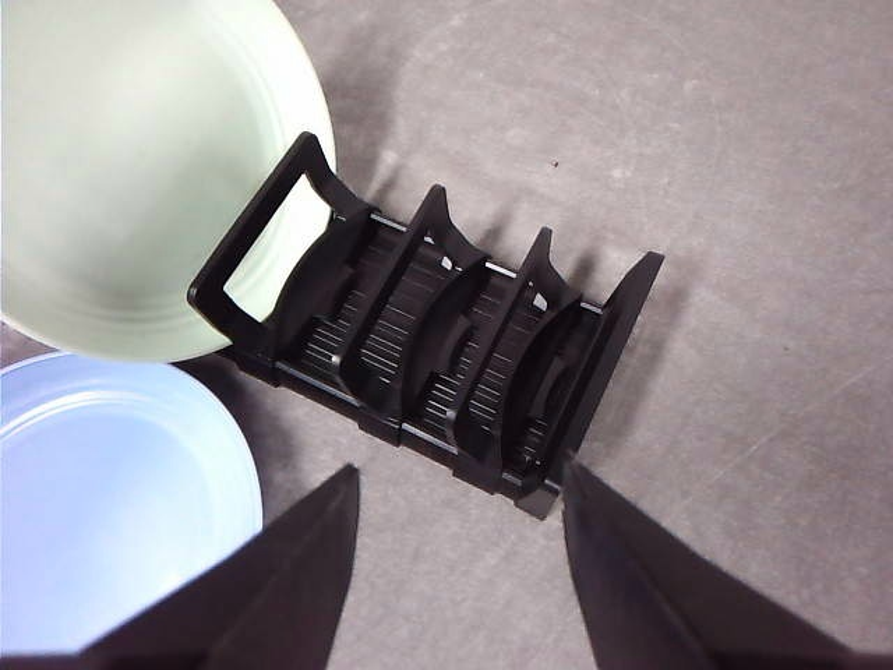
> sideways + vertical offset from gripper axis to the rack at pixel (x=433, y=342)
You'd move 0.013 metres left and 0.052 metres down.
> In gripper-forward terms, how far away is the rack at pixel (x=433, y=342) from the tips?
That'd be 0.202 metres.
